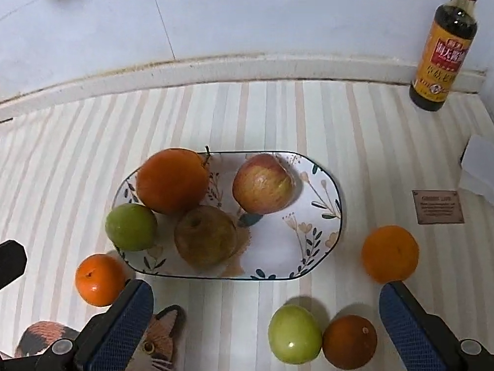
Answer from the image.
To get to the dark orange fruit at column 350, row 337 in this view, which way must the red apple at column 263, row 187 slide, left or right?
right
vertically in the picture, does the red apple go down or up to reach the dark orange fruit at column 350, row 337?
down
Considering only width, is the red apple narrow enough to pass between fingers opened to 12 centimetres? True or false?
true
